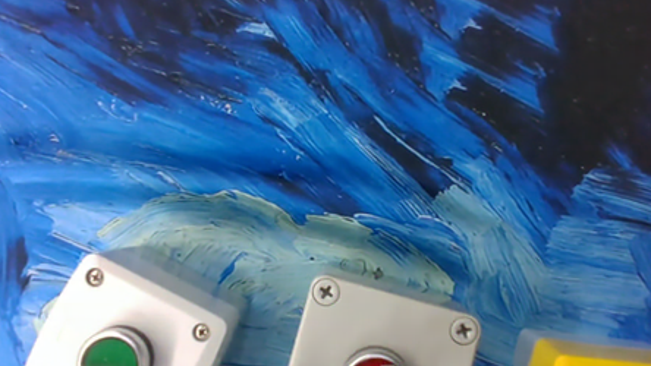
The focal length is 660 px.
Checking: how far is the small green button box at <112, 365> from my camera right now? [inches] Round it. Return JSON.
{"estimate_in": 11}
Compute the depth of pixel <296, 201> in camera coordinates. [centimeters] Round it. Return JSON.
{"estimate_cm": 35}
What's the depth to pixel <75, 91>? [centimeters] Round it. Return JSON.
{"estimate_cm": 36}
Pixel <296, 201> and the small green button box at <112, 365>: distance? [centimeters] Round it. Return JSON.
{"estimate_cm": 12}
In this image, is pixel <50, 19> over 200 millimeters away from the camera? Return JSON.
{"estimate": true}
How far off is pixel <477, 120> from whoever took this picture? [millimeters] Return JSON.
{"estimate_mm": 350}
